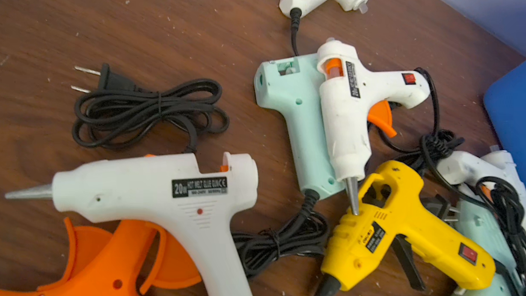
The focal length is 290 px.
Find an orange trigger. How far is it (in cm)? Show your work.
Position in the image: (380, 115)
Endpoints: (375, 104), (385, 134)
Apparent size = √((385 - 375)² + (134 - 104)²) = 32 px
Real size ≈ 2.5 cm
Distance = focal length · real size / apparent size = 290 · 2.5 / 32 = 22.7 cm
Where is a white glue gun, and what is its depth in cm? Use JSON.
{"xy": [158, 190], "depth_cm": 14.4}
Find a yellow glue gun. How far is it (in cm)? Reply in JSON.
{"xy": [394, 222], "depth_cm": 21.3}
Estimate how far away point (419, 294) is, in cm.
23.8
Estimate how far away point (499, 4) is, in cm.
40.0
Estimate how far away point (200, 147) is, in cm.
21.6
